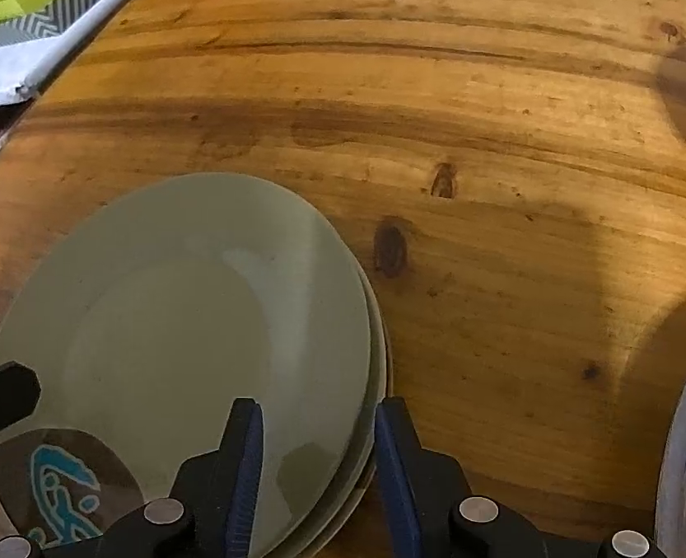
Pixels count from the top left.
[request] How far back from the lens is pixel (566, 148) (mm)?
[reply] Approximately 198mm.
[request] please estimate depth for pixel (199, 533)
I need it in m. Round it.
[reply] 0.07m from the camera.
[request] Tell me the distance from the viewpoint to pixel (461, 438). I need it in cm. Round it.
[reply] 15cm.
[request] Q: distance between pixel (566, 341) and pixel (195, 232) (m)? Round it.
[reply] Estimated: 0.13m.
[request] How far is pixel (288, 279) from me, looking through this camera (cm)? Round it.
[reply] The camera is 16cm from pixel (288, 279).
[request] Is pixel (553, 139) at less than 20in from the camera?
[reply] Yes.
